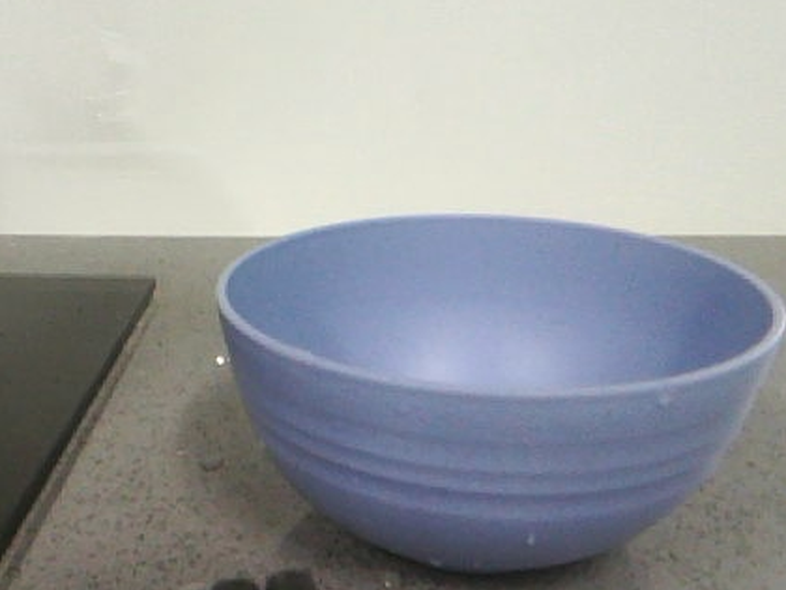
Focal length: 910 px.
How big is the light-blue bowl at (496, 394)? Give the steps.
Real span ~ 12.2 cm
Edge pixels: (240, 393), (755, 393)
Span in pixels = 755 - 240 = 515 px
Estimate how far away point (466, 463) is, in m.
0.20
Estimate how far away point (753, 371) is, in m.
0.21
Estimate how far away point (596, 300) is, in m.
0.31
